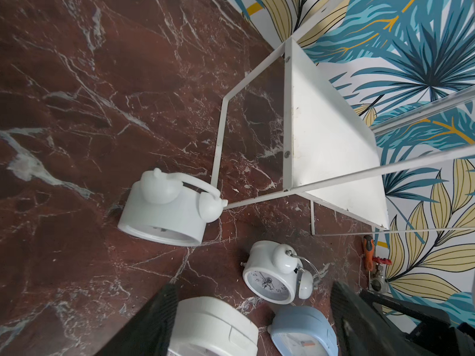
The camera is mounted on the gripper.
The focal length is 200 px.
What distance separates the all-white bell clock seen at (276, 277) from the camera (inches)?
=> 10.6 in.
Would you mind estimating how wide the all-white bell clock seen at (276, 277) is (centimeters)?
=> 9.7 cm.
